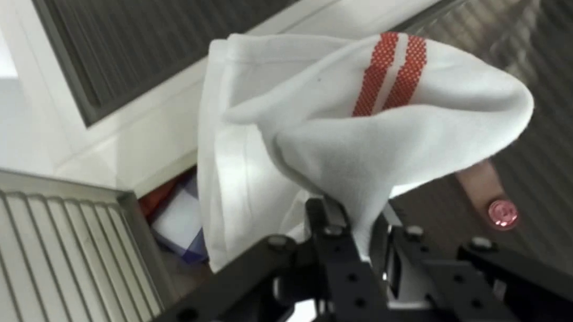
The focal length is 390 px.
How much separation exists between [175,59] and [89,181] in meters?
0.111

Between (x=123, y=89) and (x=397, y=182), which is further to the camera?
(x=123, y=89)

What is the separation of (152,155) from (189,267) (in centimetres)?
12.5

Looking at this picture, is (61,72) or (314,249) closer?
(314,249)

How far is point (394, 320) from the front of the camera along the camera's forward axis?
3.22 inches

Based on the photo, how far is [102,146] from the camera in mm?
282

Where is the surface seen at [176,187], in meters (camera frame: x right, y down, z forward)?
(-0.095, 0.023, 0.332)

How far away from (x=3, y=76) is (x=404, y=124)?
54.7cm

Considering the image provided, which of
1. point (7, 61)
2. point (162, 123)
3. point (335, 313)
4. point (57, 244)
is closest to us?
point (335, 313)

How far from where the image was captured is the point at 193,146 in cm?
27.4

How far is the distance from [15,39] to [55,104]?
0.224ft

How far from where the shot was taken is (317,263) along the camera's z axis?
11.7 centimetres

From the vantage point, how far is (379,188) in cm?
14.3

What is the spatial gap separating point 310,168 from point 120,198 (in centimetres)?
17.4

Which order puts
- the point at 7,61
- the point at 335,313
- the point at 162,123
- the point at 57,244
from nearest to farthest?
the point at 335,313 → the point at 57,244 → the point at 162,123 → the point at 7,61

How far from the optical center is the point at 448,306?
0.302ft

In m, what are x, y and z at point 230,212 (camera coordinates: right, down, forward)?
(-0.023, 0.021, 0.157)

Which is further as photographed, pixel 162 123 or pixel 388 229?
pixel 162 123

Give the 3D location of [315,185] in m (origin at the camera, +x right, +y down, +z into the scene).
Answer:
(0.011, 0.009, 0.147)

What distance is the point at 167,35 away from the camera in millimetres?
307

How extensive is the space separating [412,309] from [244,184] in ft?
0.263

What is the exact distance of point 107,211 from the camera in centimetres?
24.4

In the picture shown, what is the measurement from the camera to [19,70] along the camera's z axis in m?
0.311
